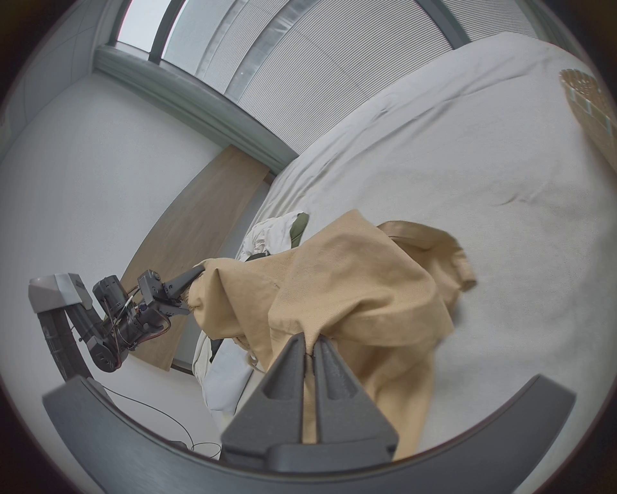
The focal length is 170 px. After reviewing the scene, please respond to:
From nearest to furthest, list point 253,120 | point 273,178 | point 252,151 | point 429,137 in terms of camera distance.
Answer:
point 429,137, point 253,120, point 252,151, point 273,178

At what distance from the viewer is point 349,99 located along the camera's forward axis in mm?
819

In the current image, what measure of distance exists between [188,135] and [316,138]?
39.92 inches

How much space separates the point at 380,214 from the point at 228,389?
17.86 inches

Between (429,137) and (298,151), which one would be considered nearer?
(429,137)

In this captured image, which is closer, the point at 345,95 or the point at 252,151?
the point at 345,95

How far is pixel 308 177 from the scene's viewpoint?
62.7cm

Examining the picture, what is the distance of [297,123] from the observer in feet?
3.385

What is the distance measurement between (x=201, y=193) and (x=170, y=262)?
46.2cm

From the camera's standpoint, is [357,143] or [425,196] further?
[357,143]

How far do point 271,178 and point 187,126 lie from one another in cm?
86.8

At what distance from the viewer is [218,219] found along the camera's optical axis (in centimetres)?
92.0

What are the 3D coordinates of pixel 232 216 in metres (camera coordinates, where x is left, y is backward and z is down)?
(0.473, -0.984, -0.198)

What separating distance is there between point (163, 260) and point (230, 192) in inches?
23.27

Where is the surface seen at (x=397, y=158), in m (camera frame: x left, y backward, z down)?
(-0.176, -0.278, -0.176)

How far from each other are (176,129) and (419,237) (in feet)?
5.456

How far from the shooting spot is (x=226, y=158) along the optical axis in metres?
1.072

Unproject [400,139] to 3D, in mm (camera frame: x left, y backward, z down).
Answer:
(-203, -296, -237)

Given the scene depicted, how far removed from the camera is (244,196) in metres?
1.078

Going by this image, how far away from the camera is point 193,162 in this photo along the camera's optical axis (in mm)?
976

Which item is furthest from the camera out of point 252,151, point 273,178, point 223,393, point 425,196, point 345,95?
point 273,178

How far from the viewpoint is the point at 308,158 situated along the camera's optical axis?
843 mm

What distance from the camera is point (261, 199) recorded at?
124.7 cm
